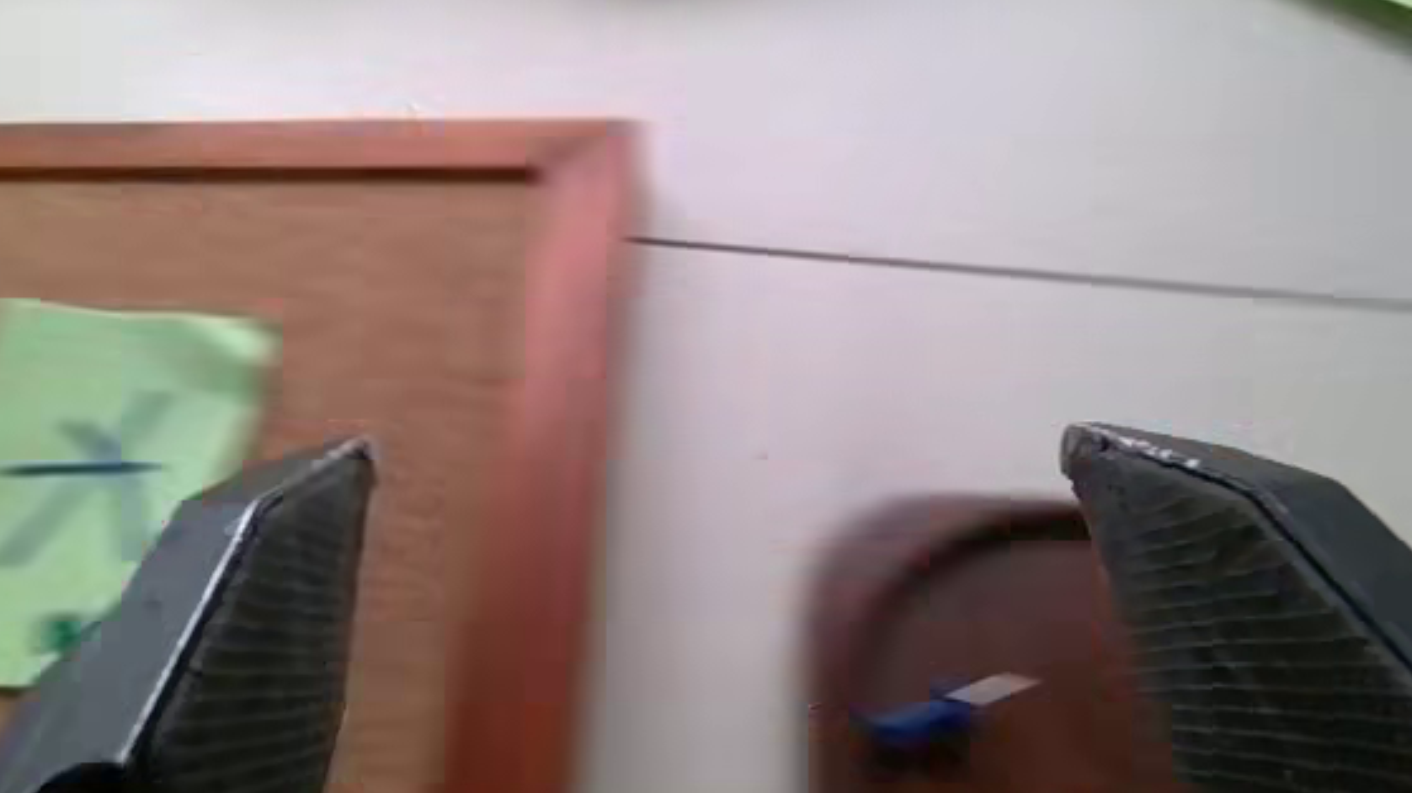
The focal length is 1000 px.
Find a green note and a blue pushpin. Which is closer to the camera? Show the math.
Green note: at (92, 417), depth ≈ 18.6 cm
Blue pushpin: at (913, 728), depth ≈ 13.8 cm
Compare the depths: 13.8 < 18.6
Answer: blue pushpin
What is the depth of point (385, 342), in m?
0.19
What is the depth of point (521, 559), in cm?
16.0
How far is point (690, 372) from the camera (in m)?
0.18
